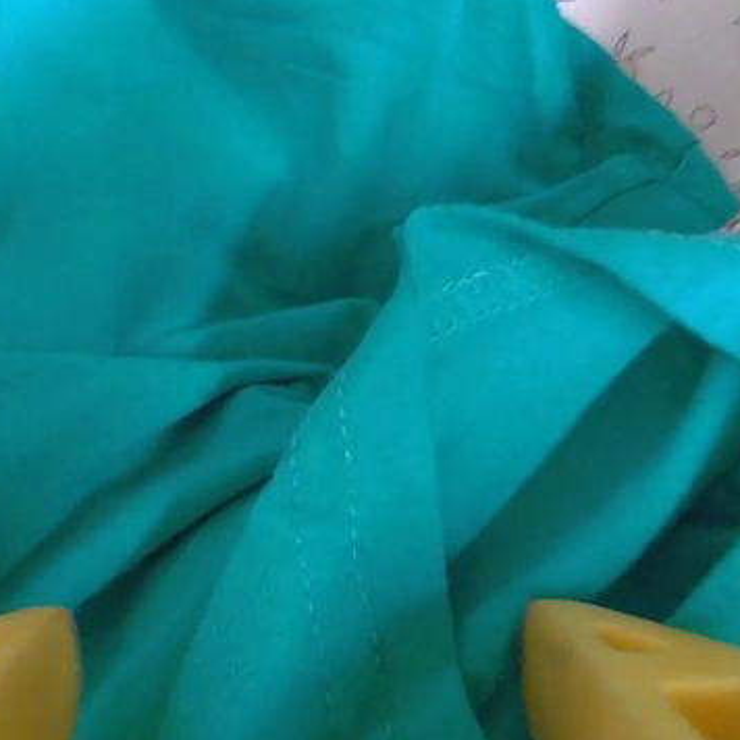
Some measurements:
* **tool-frame planar gripper move to the t-shirt at x=339, y=531 (cm; count right and up as positive):** +0.5, +1.3
